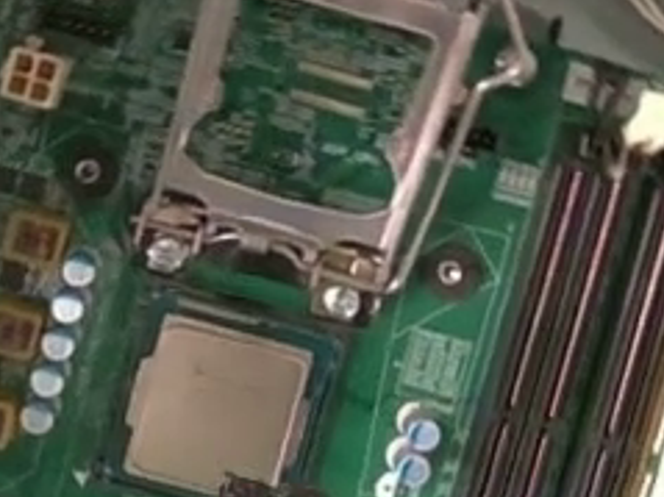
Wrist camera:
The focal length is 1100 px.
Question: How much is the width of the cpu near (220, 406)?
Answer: About 1.3 inches

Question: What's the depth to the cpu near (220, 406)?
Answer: About 8.4 inches

